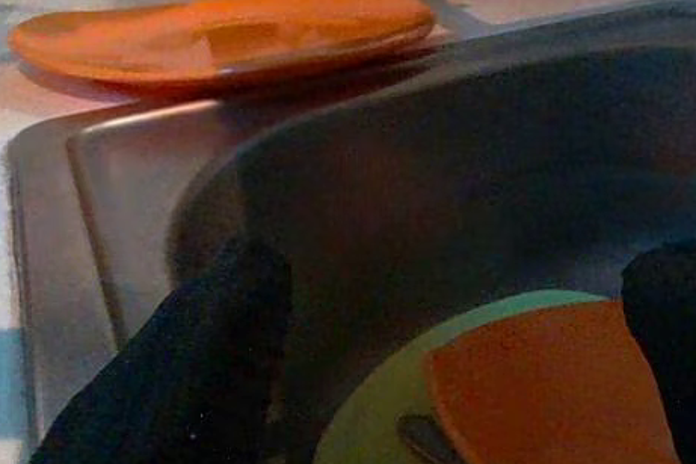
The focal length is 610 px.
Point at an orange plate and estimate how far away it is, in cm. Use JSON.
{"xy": [228, 27], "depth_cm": 38.0}
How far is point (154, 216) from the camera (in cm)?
20.2
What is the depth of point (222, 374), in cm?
7.1
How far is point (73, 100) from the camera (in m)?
0.305
